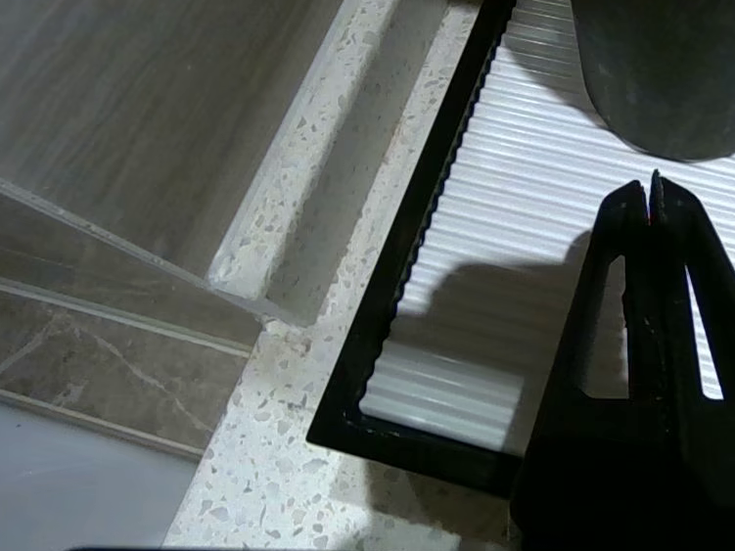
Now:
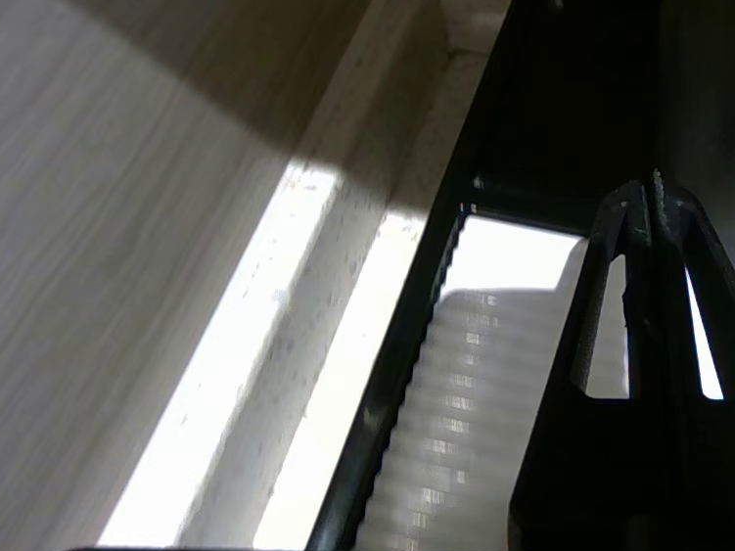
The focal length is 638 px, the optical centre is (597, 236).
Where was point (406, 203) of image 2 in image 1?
[465, 0]
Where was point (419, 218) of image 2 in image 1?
[473, 15]
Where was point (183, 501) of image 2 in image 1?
[301, 181]
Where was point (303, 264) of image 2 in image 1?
[390, 17]
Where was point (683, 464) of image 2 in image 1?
on the gripper
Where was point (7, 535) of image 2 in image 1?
[193, 152]
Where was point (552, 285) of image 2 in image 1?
hidden
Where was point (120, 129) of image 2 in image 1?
out of view
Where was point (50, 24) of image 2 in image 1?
out of view
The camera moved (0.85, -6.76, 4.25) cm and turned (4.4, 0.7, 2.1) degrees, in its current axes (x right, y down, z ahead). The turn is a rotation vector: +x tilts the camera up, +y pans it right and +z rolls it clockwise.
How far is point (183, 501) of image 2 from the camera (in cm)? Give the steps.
In image 1: (301, 181)
Lens distortion: small
Corrected for the turn = (301, 181) rotated by (-4.4, -0.7, -2.1) degrees = (291, 241)
Shift in y = 241 − 501 = -260 px
Pixels from centre = 241 − 236 = 5 px
Depth = (focal length × move down − pixels from centre × move ahead) ÷ shift = (638 × (-6.76) − 5 × 4.25) ÷ (-260) = (-4312.88 − 21.25) ÷ (-260) = -4334.13 ÷ (-260) = 16.7 cm
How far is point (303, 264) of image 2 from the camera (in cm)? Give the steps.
In image 1: (390, 17)
Lens distortion: small
Corrected for the turn = (390, 17) rotated by (-4.4, -0.7, -2.1) degrees = (379, 77)
Shift in y = 77 − 264 = -187 px
Pixels from centre = 77 − 236 = -159 px
Depth = (focal length × move down − pixels from centre × move ahead) ÷ shift = (638 × (-6.76) − (-159) × 4.25) ÷ (-187) = (-4312.88 − (-675.75)) ÷ (-187) = -3637.13 ÷ (-187) = 19.4 cm
